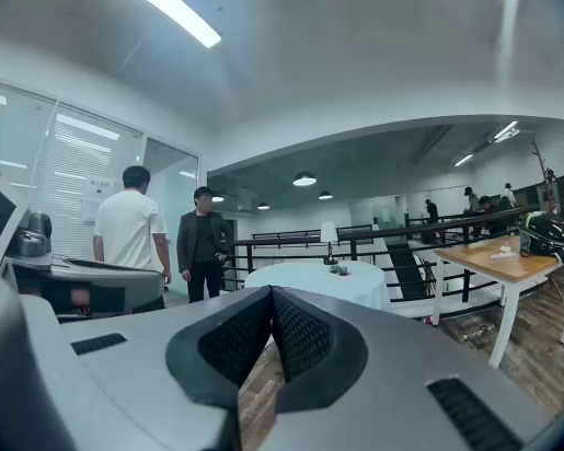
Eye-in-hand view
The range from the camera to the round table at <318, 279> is 1.09 m.
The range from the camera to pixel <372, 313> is 0.07 m.
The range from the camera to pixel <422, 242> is 4.52 m.
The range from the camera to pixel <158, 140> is 1.63 m.
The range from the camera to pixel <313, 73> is 1.78 m.
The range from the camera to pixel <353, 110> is 1.60 m.
